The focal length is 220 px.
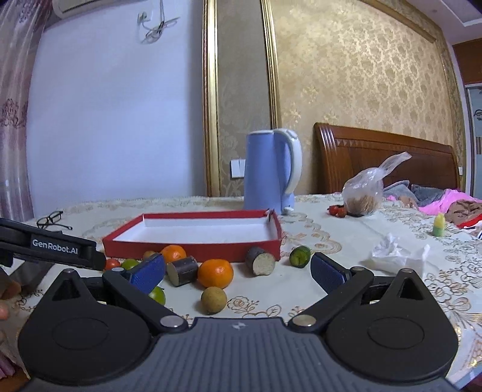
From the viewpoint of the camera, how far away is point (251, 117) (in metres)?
1.123

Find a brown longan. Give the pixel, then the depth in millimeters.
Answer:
(212,300), 221 millimeters

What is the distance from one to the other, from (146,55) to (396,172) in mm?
1767

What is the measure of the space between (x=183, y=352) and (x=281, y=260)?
1.033 feet

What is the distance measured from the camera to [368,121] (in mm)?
1294

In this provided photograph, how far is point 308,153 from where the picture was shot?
4.091 feet

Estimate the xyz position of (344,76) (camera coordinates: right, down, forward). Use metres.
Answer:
(0.706, -0.826, 1.216)

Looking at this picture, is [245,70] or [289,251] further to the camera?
[245,70]

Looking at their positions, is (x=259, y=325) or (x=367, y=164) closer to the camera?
(x=259, y=325)

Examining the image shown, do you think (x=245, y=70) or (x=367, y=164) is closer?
(x=245, y=70)

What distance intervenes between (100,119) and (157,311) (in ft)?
4.429

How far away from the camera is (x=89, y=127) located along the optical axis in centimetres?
105.1

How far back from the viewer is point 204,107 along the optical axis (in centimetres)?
106.1

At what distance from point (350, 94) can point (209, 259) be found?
143.7cm

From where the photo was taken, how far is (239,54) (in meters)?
1.059

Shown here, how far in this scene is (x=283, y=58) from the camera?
113.5 centimetres

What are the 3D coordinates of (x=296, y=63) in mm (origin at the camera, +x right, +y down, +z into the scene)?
(349, -831, 1152)

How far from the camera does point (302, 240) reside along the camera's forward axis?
1.364 ft
